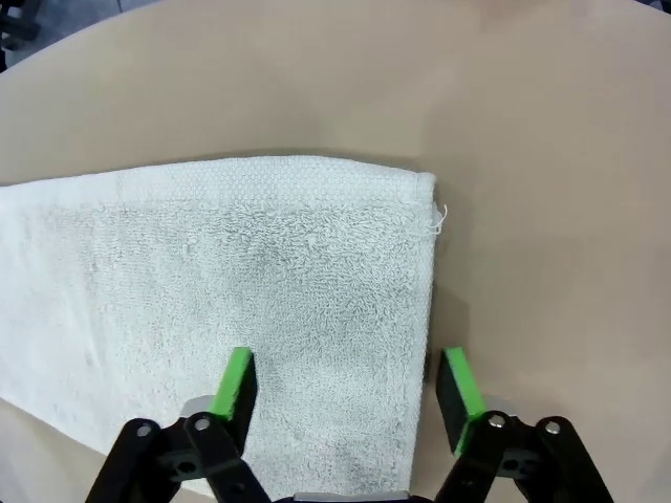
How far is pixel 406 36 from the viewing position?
125 mm

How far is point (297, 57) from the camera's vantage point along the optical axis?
13.5 centimetres

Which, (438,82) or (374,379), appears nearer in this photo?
(438,82)

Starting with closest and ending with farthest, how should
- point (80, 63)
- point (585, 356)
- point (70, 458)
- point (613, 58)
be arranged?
point (613, 58), point (585, 356), point (80, 63), point (70, 458)

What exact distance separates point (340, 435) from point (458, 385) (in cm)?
7.8

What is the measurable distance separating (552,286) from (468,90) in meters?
0.082

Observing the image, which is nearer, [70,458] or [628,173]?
[628,173]

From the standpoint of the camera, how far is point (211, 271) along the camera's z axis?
161 millimetres

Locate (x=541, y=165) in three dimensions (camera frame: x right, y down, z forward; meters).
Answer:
(0.076, -0.035, 0.125)

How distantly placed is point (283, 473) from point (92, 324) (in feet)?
0.447

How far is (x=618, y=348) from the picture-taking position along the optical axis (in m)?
0.130

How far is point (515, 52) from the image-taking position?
11.8 cm

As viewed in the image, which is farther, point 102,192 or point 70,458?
point 70,458

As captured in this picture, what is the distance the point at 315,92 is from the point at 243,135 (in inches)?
1.34

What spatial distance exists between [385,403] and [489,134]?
4.65 inches

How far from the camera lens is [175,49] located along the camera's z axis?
5.70 inches

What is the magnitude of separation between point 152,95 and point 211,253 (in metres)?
0.080

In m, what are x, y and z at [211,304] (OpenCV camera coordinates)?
(-0.057, 0.020, 0.164)

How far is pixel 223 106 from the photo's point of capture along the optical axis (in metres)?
0.146

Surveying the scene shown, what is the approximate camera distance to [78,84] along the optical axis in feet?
0.524

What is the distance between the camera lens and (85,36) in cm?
15.4

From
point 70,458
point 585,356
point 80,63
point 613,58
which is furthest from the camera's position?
point 70,458

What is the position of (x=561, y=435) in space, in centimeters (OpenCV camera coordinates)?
(6.1, 4.7, 8.2)
